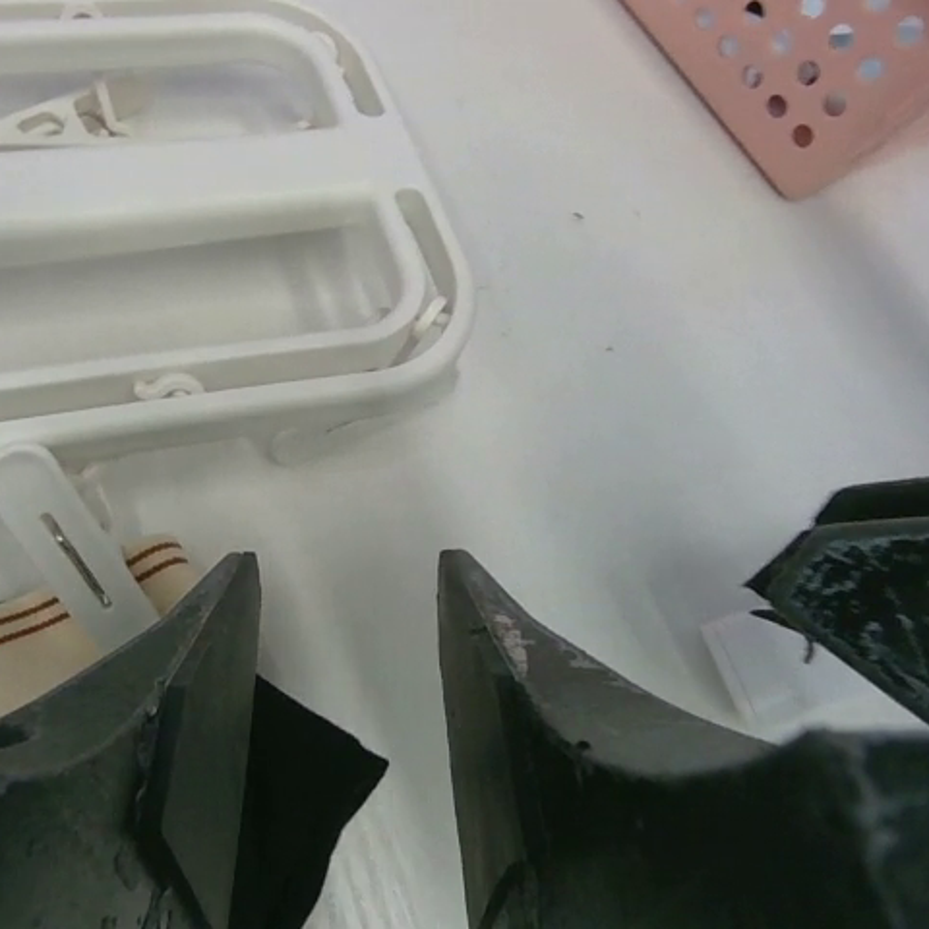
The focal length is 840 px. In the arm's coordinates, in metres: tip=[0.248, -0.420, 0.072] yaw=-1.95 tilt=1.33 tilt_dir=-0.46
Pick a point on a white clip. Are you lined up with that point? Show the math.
White clip: pixel (53, 523)
Going straight down, the gripper lands at: (278, 648)
Gap right in the picture ≈ -0.052 m
Gap up in the picture ≈ 0.015 m
Picture right, in the arm's axes = (cos(yaw), sin(yaw)) = (cos(-1.95), sin(-1.95)) = (-0.370, -0.929)
Picture up, in the arm's axes = (-sin(yaw), cos(yaw)) = (0.929, -0.370)
Move = gap right × picture right + gap up × picture up = -0.052 × (-0.370, -0.929) + 0.015 × (0.929, -0.370) = (0.033, 0.043) m
Target = tip + move = (0.248, -0.420) + (0.033, 0.043) = (0.281, -0.377) m
Distance to move = √(0.033² + 0.043²) = 0.054 m
Lined up (within 0.02 m)? 0.054 ≥ 0.02, so no
